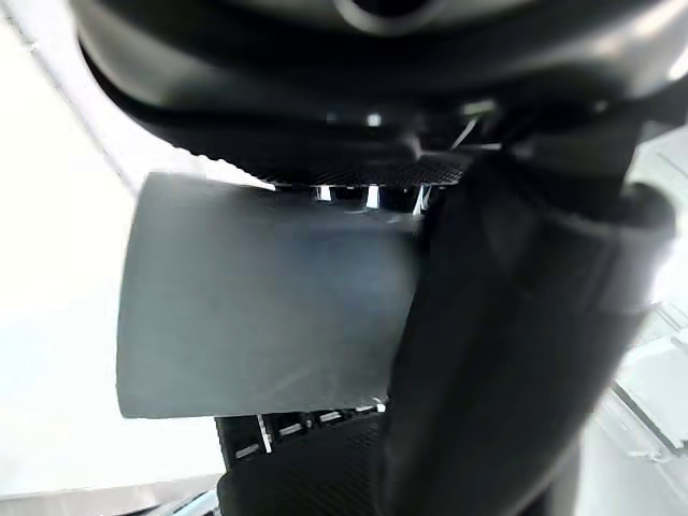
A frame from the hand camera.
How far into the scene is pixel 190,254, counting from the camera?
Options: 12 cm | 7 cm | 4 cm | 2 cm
7 cm

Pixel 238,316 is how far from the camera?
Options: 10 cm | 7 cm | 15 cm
7 cm

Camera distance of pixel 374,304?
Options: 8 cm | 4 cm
8 cm

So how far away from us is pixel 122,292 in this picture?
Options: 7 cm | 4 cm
7 cm

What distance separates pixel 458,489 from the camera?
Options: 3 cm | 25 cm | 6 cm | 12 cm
6 cm

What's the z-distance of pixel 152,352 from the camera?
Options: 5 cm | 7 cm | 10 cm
7 cm

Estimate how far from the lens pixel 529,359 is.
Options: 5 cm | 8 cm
5 cm

